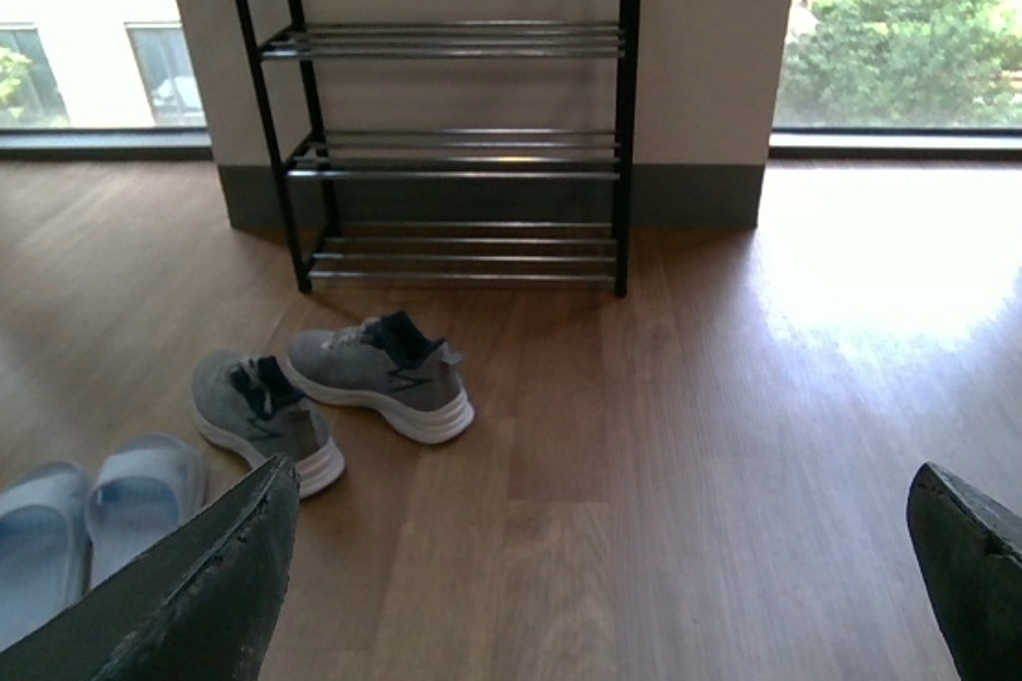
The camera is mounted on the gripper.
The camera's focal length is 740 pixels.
[INFO] breadth of the sneaker seen at (x=379, y=364): 113 millimetres
[INFO] the sneaker seen at (x=379, y=364) observed depth: 856 millimetres
